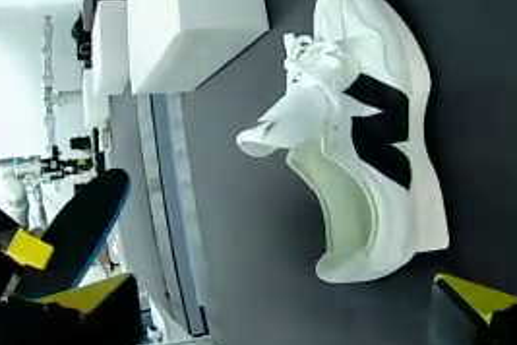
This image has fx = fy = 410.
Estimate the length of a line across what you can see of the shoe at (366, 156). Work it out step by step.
Physical span ≈ 24.0 cm
Edge pixels: (292, 35), (424, 250)
Span in the image = √((424 - 292)² + (250 - 35)²) = 252 px
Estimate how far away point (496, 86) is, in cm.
30.1
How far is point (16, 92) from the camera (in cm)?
398.8
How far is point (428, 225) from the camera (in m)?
0.344
